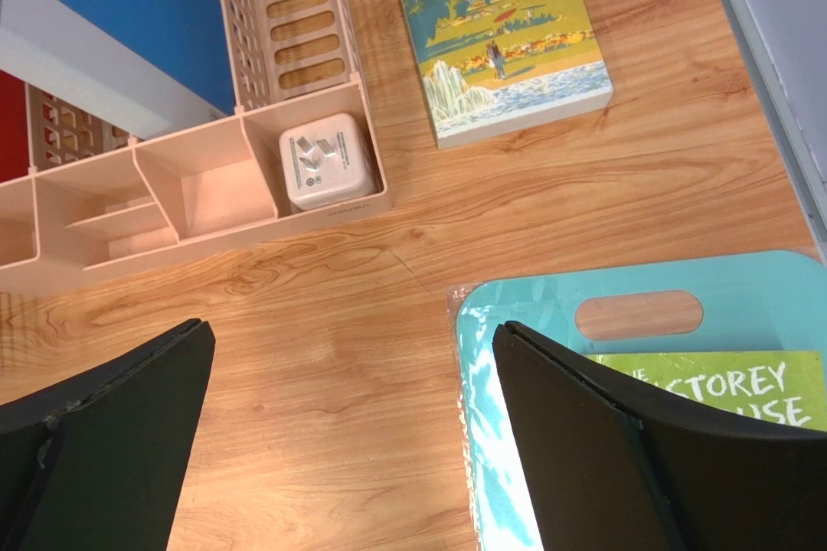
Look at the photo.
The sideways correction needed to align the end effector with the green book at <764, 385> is 0.253 m to the right.
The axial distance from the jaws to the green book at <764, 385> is 0.056 m.
